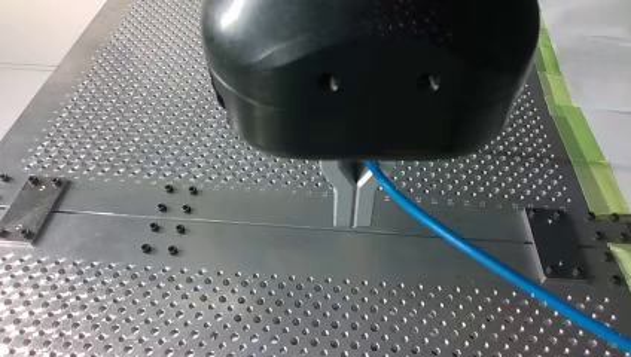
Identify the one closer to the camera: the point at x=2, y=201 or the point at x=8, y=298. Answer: The point at x=8, y=298
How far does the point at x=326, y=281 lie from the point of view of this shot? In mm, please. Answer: Around 498 mm
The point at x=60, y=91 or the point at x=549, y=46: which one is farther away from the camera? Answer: The point at x=549, y=46
